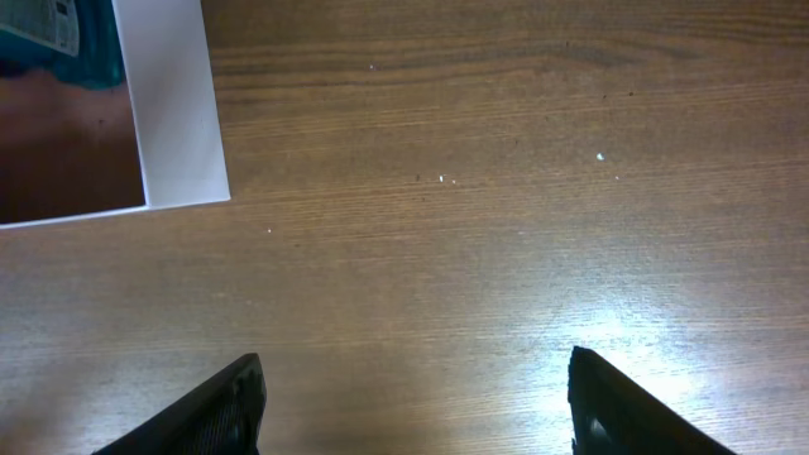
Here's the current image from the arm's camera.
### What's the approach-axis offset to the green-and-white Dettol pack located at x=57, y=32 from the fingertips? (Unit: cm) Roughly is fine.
About 17 cm, forward only.

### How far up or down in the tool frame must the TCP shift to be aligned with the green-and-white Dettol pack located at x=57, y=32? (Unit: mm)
The up/down move of the end effector in its own frame that lines it up with the green-and-white Dettol pack located at x=57, y=32 is 75 mm up.

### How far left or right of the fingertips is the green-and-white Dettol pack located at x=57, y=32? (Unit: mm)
For the green-and-white Dettol pack located at x=57, y=32: 189 mm left.

